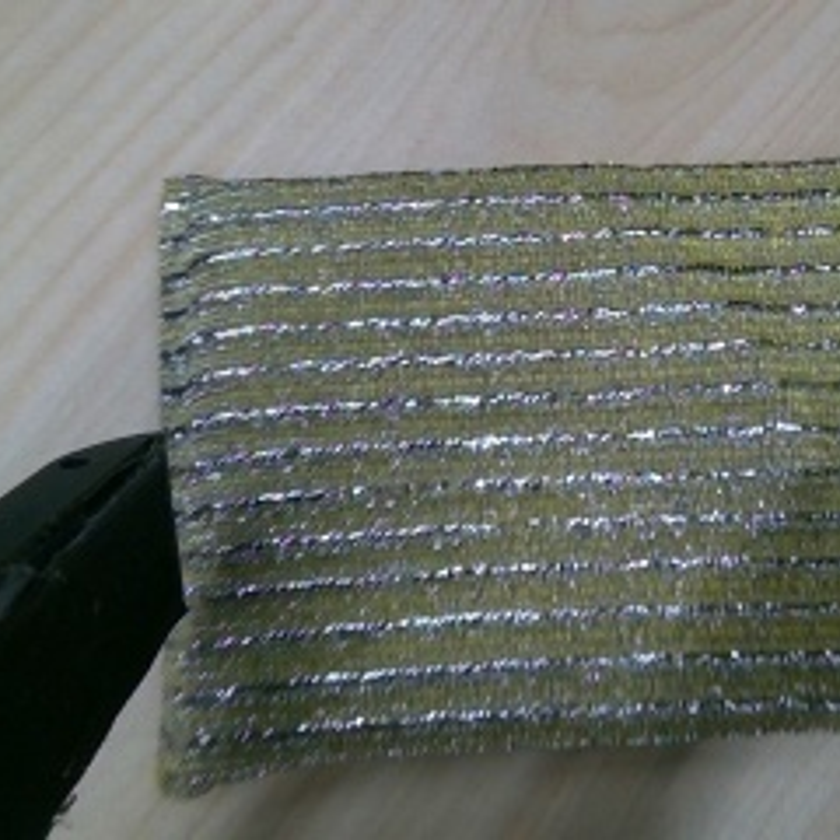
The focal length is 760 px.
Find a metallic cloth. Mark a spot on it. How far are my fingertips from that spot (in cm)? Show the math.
Where the fingertips would meet: pixel (540, 470), depth ≈ 11.4 cm
Metallic cloth: pixel (565, 393), depth ≈ 12.4 cm
Ahead = object depth - fingertip depth = 12.4 - 11.4 = 1.0 cm
Right of the fingertips ≈ 0.5 cm
Down from the fingertips ≈ -1.2 cm
Distance = sqrt(ahead^2 + right^2 + down^2) = sqrt(1.0^2 + 0.5^2 + (-1.2)^2) = 1.6 cm
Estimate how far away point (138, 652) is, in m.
0.081
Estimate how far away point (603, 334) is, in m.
0.126
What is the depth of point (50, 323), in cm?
12.7
